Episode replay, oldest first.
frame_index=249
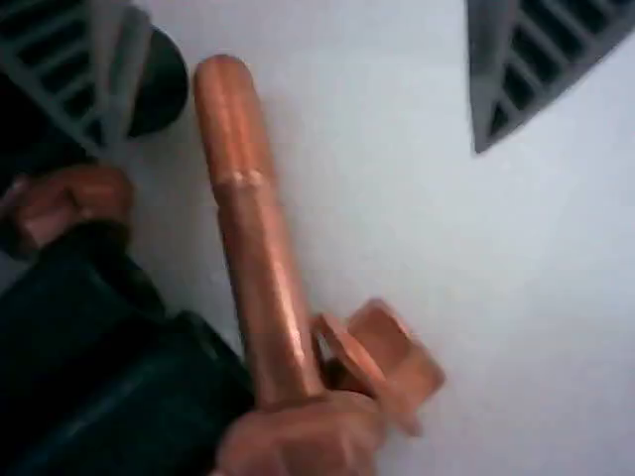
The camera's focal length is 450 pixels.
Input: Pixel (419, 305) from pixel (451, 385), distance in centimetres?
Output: 4.0
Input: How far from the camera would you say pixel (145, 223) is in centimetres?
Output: 15.2
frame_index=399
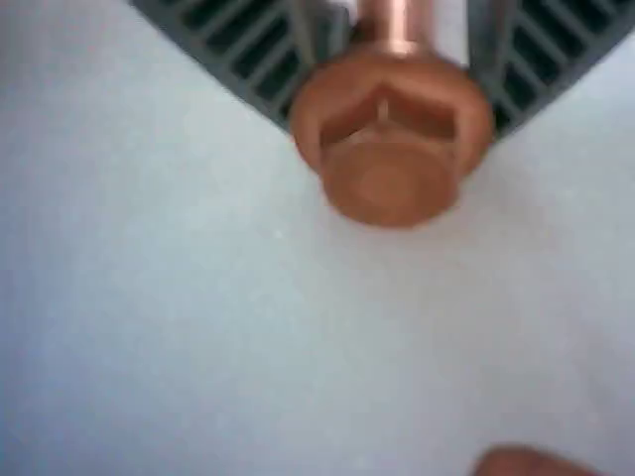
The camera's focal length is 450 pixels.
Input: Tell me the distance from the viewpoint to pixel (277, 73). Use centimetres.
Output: 7.3
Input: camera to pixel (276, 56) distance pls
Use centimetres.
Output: 7.0
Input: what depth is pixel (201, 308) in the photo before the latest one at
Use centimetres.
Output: 16.5
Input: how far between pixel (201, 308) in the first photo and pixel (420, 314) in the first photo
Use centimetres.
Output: 8.0
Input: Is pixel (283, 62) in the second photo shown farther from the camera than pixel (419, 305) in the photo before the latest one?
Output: no
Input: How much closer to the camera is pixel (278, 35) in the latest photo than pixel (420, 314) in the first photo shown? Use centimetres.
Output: 9.7
